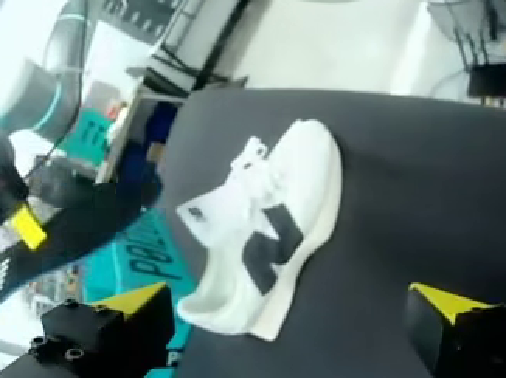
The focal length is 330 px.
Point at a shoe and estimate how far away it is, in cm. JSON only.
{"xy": [270, 216], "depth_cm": 36.4}
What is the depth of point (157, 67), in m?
2.947
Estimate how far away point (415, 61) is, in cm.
137.8
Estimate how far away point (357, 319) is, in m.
0.306
